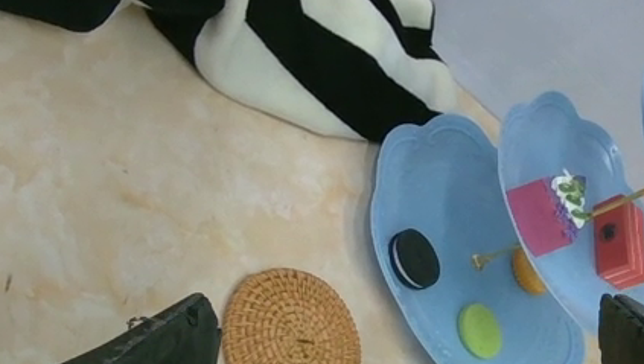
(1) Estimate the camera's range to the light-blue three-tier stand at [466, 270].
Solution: 534 mm
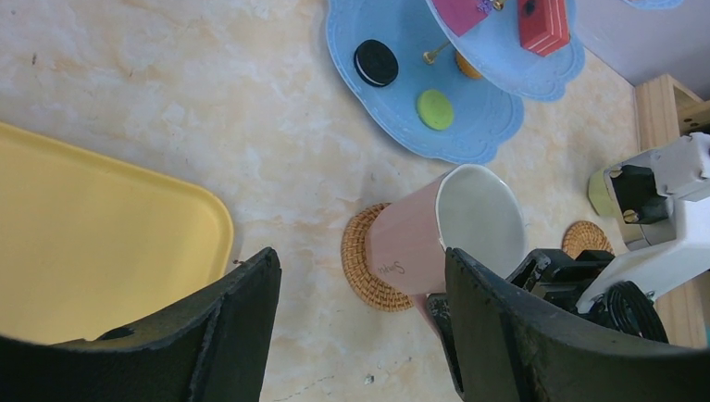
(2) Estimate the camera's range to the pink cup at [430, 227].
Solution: 242 mm
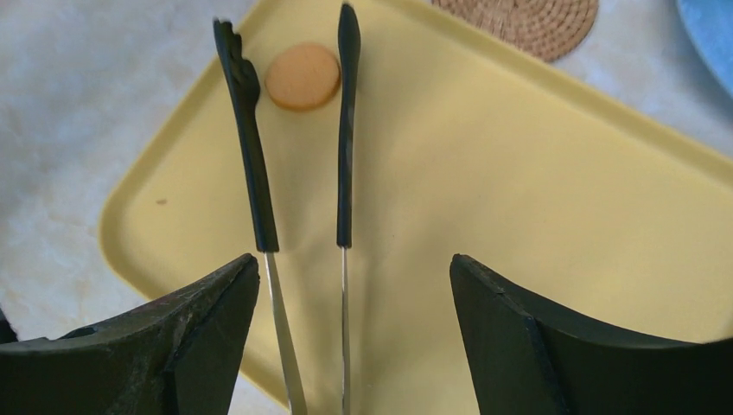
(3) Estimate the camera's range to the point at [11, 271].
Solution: 225 mm
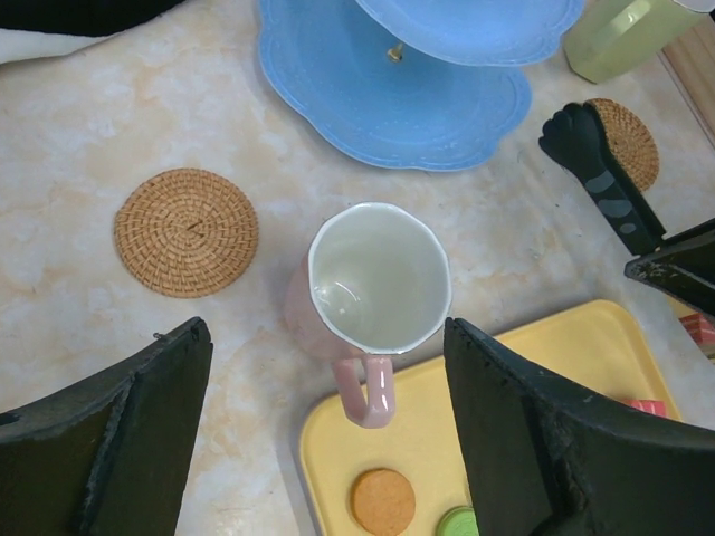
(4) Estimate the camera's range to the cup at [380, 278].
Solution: 325 mm
